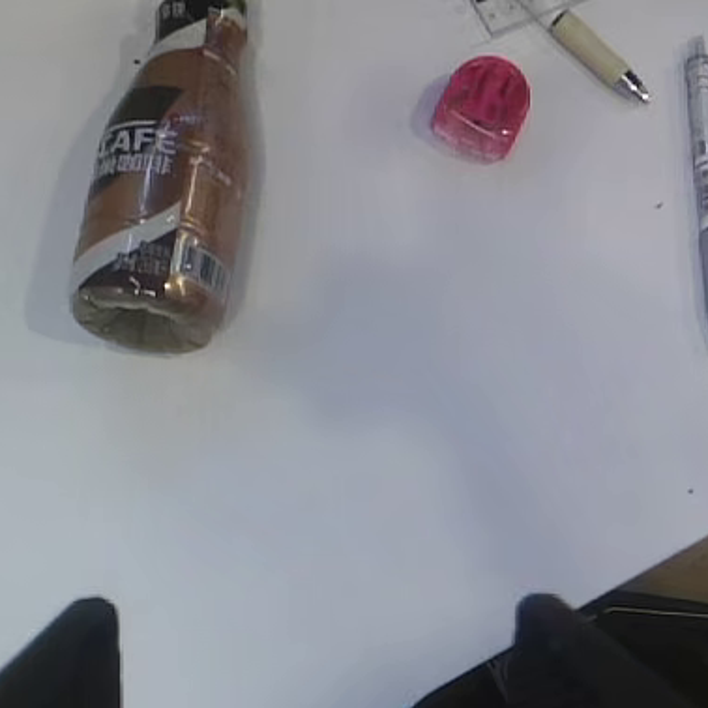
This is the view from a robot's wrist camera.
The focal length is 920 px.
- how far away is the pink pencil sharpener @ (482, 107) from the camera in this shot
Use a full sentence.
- The pink pencil sharpener @ (482, 107) has a depth from the camera of 392 mm.
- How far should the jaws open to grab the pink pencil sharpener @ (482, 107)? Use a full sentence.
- The real width of the pink pencil sharpener @ (482, 107) is roughly 36 mm.
